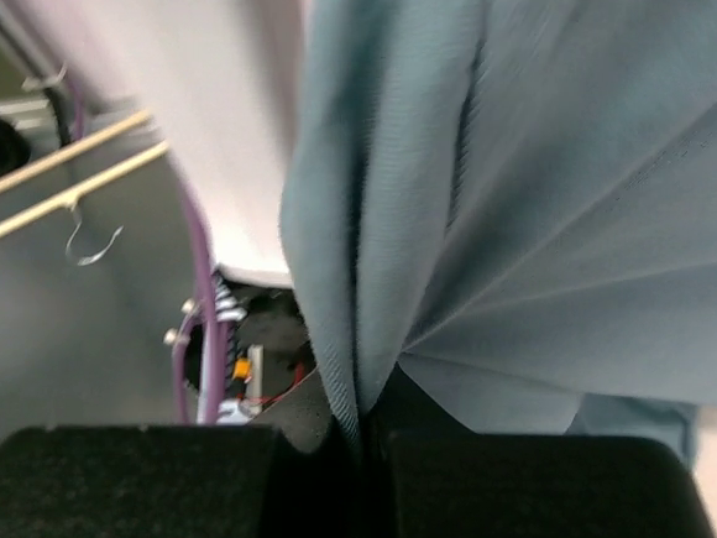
pixel (152, 433) camera depth: 0.035m
pixel (46, 43) camera depth: 0.482m
pixel (207, 158) camera depth: 0.185m
pixel (190, 390) camera depth: 0.369m
pixel (280, 315) camera depth: 0.259m
pixel (347, 402) camera depth: 0.091m
depth reading for pixel (105, 208): 0.468m
